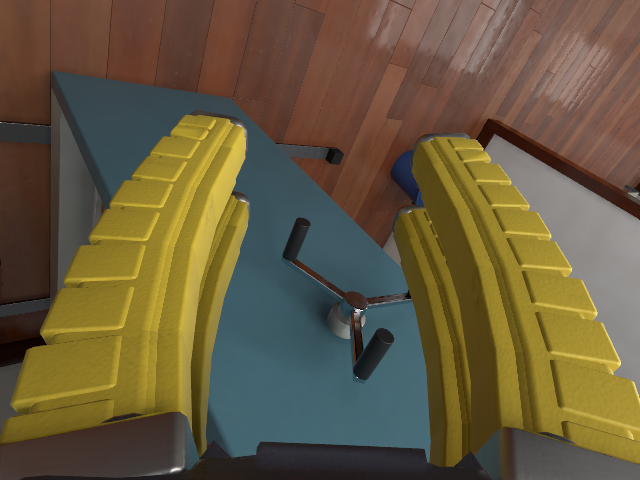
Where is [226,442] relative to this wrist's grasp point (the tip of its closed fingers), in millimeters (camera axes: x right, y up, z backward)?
(-111, -254, -323)

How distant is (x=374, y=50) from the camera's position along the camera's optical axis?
5.615ft

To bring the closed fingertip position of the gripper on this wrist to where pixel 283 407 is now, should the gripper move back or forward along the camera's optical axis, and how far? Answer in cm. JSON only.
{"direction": "forward", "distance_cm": 38.5}

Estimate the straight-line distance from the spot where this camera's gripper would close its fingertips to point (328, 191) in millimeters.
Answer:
1999

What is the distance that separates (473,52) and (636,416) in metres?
2.37

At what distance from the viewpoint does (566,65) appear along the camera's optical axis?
8.860ft

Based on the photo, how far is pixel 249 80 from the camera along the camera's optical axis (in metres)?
1.47

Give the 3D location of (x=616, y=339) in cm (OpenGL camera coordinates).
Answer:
(158.3, -53.1, -215.7)

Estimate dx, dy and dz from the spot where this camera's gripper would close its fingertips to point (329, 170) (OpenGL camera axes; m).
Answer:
(0.045, 0.330, -1.885)

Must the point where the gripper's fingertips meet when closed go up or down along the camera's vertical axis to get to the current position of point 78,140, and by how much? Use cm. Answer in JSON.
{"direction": "up", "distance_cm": 20.7}

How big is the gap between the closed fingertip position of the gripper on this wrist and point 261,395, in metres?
0.45

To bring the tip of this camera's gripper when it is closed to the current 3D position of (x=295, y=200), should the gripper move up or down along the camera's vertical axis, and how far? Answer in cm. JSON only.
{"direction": "up", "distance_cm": 7.9}

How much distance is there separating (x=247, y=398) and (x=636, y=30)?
3835mm

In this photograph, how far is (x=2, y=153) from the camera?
118.0 cm

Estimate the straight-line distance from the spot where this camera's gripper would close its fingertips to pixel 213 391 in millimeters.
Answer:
446

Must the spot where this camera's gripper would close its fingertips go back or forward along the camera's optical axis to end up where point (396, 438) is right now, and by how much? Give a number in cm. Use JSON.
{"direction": "forward", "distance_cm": 40.9}

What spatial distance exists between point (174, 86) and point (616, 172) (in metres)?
5.68

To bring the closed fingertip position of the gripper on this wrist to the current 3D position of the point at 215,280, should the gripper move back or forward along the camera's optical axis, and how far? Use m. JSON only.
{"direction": "back", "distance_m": 0.026}

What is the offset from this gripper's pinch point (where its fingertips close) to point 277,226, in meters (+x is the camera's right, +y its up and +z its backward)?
(-0.095, 0.010, -0.731)

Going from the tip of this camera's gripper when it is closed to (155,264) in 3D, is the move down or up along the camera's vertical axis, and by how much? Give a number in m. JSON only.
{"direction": "down", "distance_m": 0.024}
